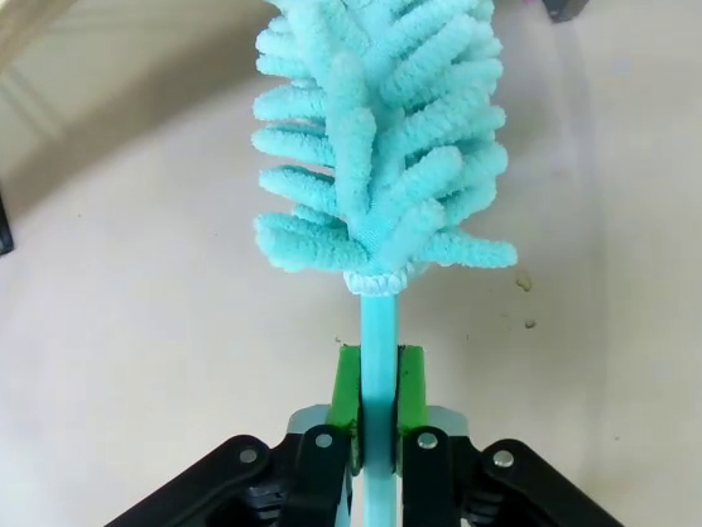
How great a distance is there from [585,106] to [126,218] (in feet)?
0.807

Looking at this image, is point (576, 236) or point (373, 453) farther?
point (576, 236)

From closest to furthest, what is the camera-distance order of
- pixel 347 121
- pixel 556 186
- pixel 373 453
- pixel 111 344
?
pixel 347 121, pixel 373 453, pixel 556 186, pixel 111 344

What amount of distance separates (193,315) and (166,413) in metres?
0.087

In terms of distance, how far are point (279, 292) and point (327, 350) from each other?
3.8cm

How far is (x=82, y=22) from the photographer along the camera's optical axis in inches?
8.75

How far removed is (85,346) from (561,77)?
337 mm

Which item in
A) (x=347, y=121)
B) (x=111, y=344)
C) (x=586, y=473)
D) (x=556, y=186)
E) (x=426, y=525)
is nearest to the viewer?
(x=426, y=525)

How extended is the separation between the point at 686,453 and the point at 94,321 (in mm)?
380

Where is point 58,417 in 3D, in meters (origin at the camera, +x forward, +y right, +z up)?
(0.332, -0.263, -0.136)

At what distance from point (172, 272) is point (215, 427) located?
0.104 metres

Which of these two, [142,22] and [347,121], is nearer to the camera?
[347,121]

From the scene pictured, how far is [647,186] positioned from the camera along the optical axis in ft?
0.539

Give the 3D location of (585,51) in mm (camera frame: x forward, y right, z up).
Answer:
(157, 96, 89)

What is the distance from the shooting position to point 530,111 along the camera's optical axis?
172mm

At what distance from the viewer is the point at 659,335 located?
0.586 ft

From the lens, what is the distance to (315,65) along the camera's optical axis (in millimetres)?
100

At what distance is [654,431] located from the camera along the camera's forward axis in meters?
0.191

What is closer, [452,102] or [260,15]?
[452,102]

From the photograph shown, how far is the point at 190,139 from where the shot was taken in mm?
220

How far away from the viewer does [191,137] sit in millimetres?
219

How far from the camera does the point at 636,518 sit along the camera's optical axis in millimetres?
207

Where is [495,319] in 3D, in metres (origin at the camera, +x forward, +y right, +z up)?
(0.201, 0.066, -0.025)
